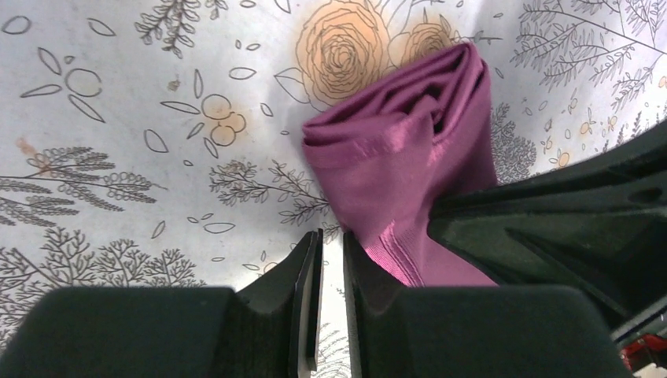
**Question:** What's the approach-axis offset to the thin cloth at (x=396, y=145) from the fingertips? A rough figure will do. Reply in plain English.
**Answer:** Depth-wise, along the approach, the thin cloth at (x=396, y=145) lies in front of the fingers by 1 centimeter.

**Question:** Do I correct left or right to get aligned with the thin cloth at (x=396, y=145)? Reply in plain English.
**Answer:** To bring the tool in line with the thin cloth at (x=396, y=145), nudge it right.

